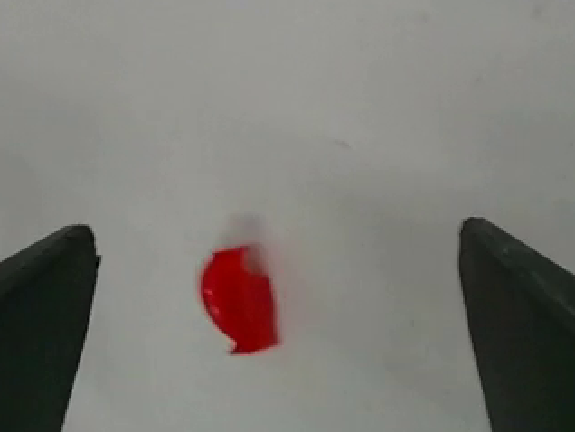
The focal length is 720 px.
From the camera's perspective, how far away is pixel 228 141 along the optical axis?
34.3cm

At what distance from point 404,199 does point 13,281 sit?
0.662ft

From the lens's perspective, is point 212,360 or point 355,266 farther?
point 212,360

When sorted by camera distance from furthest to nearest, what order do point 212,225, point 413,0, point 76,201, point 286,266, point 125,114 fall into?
point 76,201 → point 125,114 → point 212,225 → point 286,266 → point 413,0

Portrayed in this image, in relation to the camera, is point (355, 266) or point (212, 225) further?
point (212, 225)

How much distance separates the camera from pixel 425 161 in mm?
283

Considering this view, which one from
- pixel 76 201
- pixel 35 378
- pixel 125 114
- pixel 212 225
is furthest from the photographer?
pixel 76 201

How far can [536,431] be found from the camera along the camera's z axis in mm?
103

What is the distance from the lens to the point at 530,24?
0.827 feet

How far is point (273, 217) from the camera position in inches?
13.05

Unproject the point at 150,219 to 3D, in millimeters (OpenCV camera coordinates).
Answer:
(-72, 1, 380)

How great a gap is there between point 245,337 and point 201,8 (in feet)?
0.52

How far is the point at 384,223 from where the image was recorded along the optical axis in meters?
0.30

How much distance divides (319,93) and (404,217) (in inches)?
2.61

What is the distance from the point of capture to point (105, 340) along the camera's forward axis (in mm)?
411

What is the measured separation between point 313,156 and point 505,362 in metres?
0.21

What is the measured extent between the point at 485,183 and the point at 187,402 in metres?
0.20

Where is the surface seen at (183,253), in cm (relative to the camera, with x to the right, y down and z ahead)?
(-5.3, 1.9, 36.9)

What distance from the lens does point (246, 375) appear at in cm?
35.1

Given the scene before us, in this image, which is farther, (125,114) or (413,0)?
(125,114)

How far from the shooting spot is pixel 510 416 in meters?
0.12

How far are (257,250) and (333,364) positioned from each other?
63mm

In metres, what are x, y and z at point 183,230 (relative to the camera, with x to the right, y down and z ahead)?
(-0.053, 0.007, 0.367)
